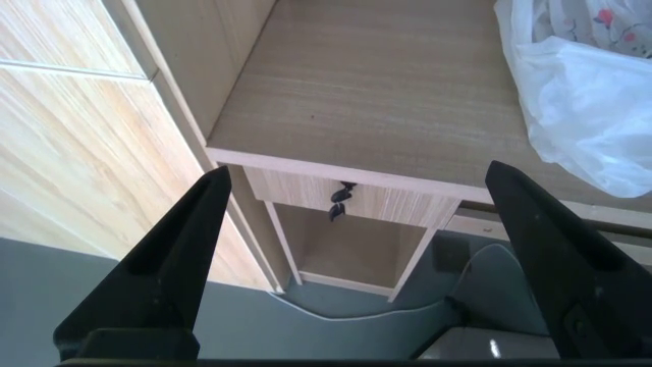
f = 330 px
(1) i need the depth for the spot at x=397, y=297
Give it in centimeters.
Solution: 97.9 centimeters.
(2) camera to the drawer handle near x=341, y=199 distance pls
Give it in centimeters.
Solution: 42.1 centimeters.
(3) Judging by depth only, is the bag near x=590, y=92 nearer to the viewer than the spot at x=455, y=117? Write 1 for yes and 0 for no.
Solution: 1
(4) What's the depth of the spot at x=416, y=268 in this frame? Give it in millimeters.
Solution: 1021 millimeters.
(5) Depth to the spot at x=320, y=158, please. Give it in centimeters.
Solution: 38.6 centimeters.
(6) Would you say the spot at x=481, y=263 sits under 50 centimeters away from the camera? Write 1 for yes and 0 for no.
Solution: 0
